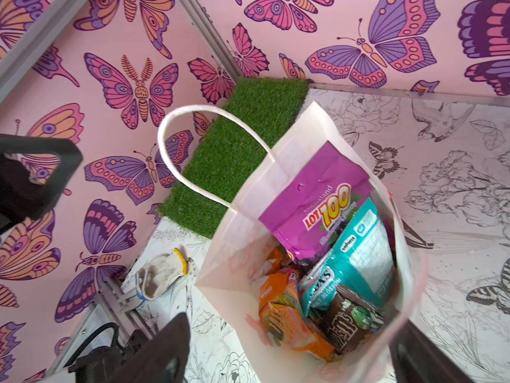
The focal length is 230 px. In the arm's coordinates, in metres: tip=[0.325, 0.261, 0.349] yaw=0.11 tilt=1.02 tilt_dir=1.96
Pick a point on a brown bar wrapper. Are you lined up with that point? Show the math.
Brown bar wrapper: at (353, 319)
Spot straight below the gripper: (355, 328)
Offset right in the picture: about 0.001 m
Offset up in the picture: about 0.008 m
Picture right, in the arm's axes = (cos(yaw), sin(yaw)) = (cos(0.11), sin(0.11)) = (0.994, 0.110)
Picture up, in the arm's axes = (-sin(yaw), cos(yaw)) = (-0.110, 0.994)
Move = offset right * picture right + offset up * picture up = 0.001 * (0.994, 0.110) + 0.008 * (-0.110, 0.994) = (0.000, 0.008) m
Target = tip + move = (0.325, 0.261) + (0.000, 0.008) = (0.325, 0.269) m
Length of the move = sqrt(0.000^2 + 0.008^2) = 0.008 m
Lined up (within 0.02 m)? 0.008 < 0.02, so yes
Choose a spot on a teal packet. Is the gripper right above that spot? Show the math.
Teal packet: at (358, 263)
Spot straight below the gripper: (355, 328)
Offset right in the picture: about 0.013 m
Offset up in the picture: about 0.057 m
Picture right, in the arm's axes = (cos(yaw), sin(yaw)) = (cos(0.11), sin(0.11)) = (0.994, 0.110)
Picture up, in the arm's axes = (-sin(yaw), cos(yaw)) = (-0.110, 0.994)
Move = offset right * picture right + offset up * picture up = 0.013 * (0.994, 0.110) + 0.057 * (-0.110, 0.994) = (0.007, 0.058) m
Target = tip + move = (0.325, 0.261) + (0.007, 0.058) = (0.332, 0.319) m
Length of the move = sqrt(0.007^2 + 0.058^2) = 0.058 m
Lined up (within 0.02 m)? 0.058 >= 0.02, so no
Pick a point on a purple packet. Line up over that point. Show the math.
Purple packet: at (308, 214)
Spot straight below the gripper: (355, 328)
Offset right in the picture: about -0.028 m
Offset up in the picture: about 0.104 m
Picture right, in the arm's axes = (cos(yaw), sin(yaw)) = (cos(0.11), sin(0.11)) = (0.994, 0.110)
Picture up, in the arm's axes = (-sin(yaw), cos(yaw)) = (-0.110, 0.994)
Move = offset right * picture right + offset up * picture up = -0.028 * (0.994, 0.110) + 0.104 * (-0.110, 0.994) = (-0.039, 0.100) m
Target = tip + move = (0.325, 0.261) + (-0.039, 0.100) = (0.286, 0.361) m
Length of the move = sqrt((-0.039)^2 + 0.100^2) = 0.107 m
Lined up before the move (within 0.02 m)? 0.107 >= 0.02, so no
